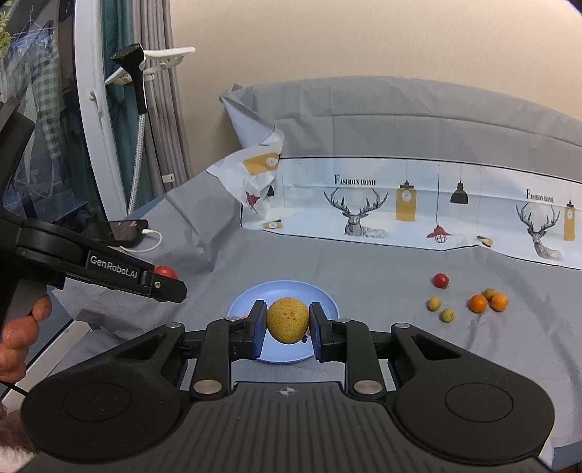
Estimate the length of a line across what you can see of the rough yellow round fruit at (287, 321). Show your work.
Physical size ≈ 2.2 cm
Endpoints: (287, 297), (287, 344)
Apparent size = 344 − 297 = 47 px
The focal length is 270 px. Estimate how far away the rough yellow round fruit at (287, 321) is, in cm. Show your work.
Distance = focal length × physical size ÷ apparent size = 270 × 2.2 ÷ 47 = 12.6 cm
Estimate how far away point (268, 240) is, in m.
0.73
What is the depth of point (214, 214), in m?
0.62
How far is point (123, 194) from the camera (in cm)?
105.1
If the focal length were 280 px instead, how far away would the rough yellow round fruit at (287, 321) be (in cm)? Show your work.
Distance = focal length × physical size ÷ apparent size = 280 × 2.2 ÷ 47 = 13.1 cm
